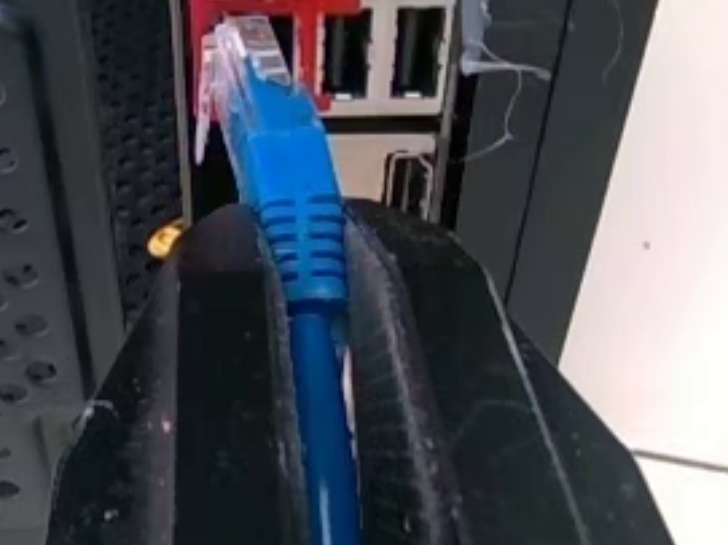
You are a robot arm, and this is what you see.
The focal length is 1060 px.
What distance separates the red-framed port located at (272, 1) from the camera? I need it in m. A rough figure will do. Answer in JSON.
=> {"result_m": 0.13}
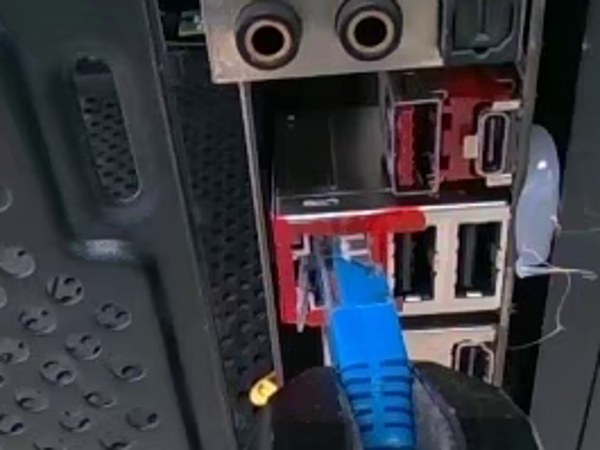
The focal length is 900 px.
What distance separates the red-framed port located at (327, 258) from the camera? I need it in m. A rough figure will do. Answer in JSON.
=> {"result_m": 0.12}
